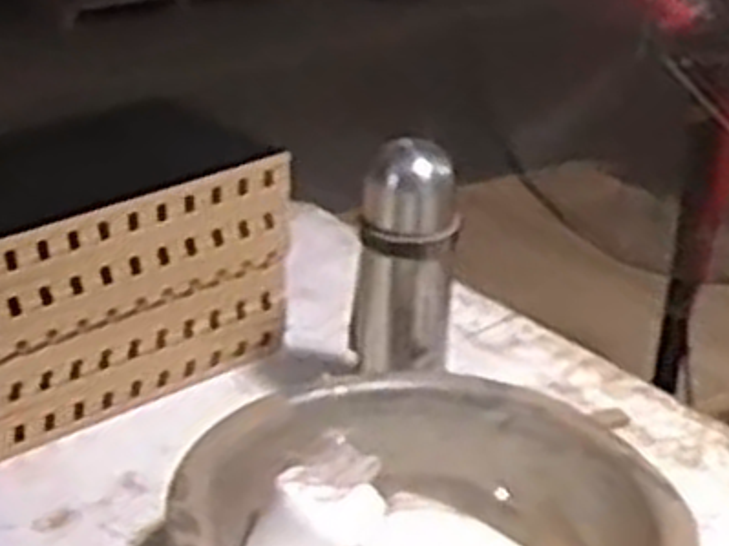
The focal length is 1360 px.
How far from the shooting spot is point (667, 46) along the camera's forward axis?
171.7cm

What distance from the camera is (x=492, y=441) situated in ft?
3.593

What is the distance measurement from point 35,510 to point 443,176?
444mm

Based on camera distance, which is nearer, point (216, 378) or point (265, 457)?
point (265, 457)

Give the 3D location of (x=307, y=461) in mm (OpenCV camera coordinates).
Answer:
(-44, 148, 1073)

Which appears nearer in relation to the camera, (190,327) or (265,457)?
(265,457)

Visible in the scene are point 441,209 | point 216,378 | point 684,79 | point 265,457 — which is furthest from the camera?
point 684,79

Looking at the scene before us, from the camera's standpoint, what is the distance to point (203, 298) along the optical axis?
4.182 feet

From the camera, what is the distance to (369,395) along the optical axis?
1.129 metres

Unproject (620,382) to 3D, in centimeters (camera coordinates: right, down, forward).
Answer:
(24.0, 10.4, 134.0)

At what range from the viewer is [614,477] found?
1.045 m

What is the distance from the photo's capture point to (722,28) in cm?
171.7

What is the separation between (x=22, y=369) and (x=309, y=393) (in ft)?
0.819

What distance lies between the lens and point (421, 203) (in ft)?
3.859

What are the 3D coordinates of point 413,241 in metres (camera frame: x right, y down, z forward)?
(0.041, -0.027, 1.190)

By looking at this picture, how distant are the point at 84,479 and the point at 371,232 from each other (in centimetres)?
32.6

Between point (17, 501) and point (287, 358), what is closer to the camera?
point (17, 501)

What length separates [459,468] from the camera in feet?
3.603

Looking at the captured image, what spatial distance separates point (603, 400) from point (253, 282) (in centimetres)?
34.8

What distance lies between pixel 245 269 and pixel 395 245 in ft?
0.574

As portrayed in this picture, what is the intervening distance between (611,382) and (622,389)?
1.3 centimetres

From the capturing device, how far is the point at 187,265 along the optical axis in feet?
4.084

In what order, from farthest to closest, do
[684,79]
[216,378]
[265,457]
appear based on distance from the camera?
[684,79] > [216,378] > [265,457]
